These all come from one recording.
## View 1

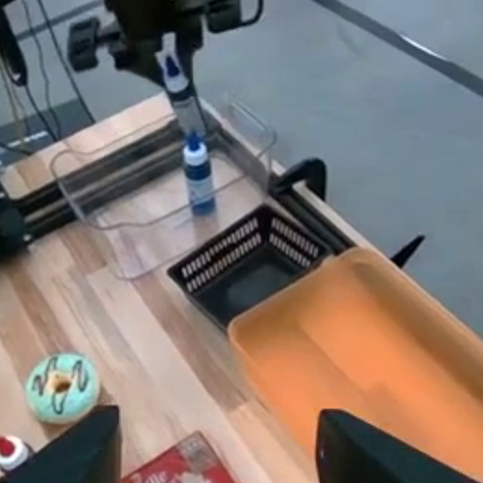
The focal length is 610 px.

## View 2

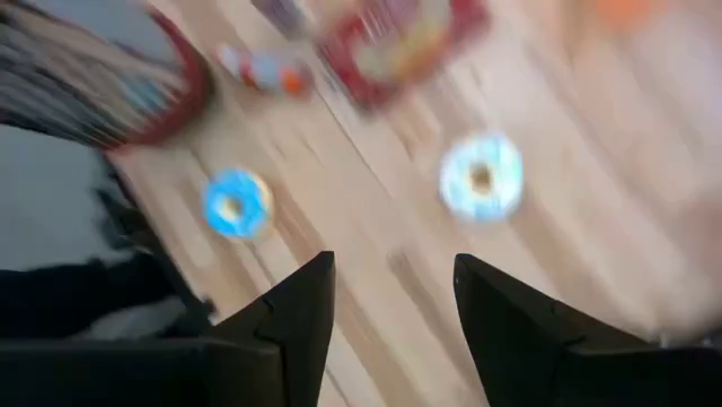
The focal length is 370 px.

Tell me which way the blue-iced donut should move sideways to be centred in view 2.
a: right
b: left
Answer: b
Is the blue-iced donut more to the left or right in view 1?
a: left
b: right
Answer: a
